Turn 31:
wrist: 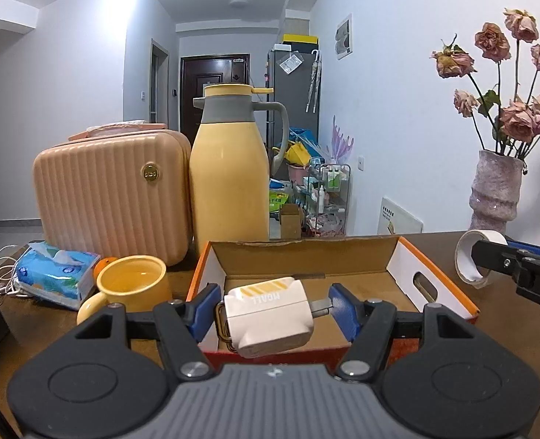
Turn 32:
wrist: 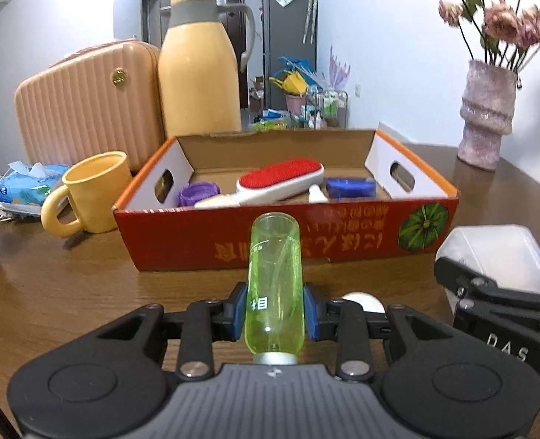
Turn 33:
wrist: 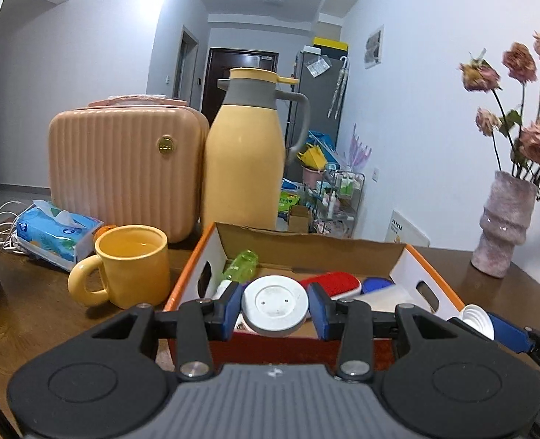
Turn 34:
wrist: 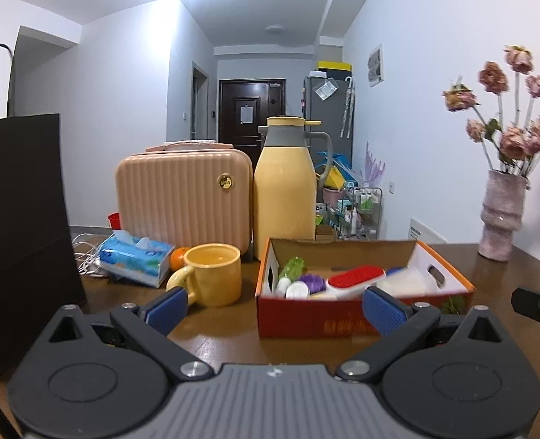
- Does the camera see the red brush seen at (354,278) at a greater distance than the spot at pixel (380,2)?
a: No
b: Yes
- a: No
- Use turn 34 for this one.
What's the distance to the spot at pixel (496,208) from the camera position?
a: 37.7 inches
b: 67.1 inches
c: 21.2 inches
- c: 21.2 inches
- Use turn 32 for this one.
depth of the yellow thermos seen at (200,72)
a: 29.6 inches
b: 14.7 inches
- b: 14.7 inches
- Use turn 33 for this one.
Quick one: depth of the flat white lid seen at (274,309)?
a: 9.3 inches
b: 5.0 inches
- b: 5.0 inches
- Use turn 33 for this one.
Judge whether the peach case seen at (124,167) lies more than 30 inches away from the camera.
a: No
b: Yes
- a: No
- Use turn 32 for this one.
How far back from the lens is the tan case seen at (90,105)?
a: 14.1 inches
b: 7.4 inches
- a: 14.1 inches
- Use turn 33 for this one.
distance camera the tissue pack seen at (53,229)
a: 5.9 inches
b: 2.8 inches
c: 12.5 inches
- c: 12.5 inches
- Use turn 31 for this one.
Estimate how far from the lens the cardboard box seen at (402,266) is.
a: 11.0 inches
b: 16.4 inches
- b: 16.4 inches
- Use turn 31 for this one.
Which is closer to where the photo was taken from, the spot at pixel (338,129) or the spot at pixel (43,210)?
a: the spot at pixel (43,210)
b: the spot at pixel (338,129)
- a: the spot at pixel (43,210)
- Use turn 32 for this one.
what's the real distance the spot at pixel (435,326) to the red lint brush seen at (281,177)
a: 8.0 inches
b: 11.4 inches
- b: 11.4 inches
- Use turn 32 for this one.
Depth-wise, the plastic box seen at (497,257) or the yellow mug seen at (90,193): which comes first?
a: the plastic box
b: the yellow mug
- a: the plastic box
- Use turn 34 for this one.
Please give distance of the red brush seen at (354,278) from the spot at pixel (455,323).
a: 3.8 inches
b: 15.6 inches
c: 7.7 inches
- b: 15.6 inches
